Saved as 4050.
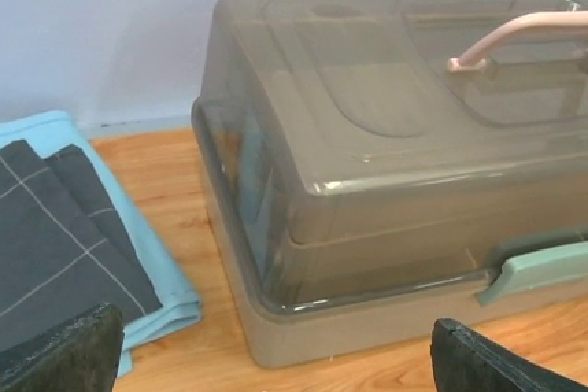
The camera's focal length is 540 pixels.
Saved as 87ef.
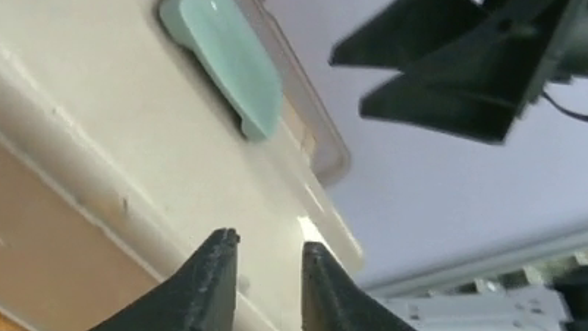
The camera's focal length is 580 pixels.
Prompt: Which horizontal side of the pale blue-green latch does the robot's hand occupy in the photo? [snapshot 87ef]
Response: Right.

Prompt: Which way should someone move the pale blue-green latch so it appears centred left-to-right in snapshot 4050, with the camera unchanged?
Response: Left.

